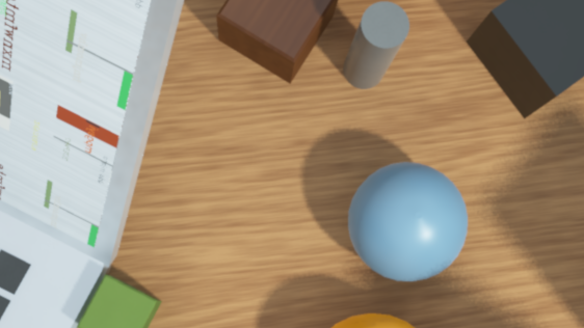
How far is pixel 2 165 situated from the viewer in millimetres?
417

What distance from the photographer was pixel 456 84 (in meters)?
0.480

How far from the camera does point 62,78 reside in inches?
14.17

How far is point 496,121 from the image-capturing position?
478mm

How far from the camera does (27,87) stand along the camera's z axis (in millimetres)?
372

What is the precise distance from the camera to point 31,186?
0.420m

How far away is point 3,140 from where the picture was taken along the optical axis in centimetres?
40.4
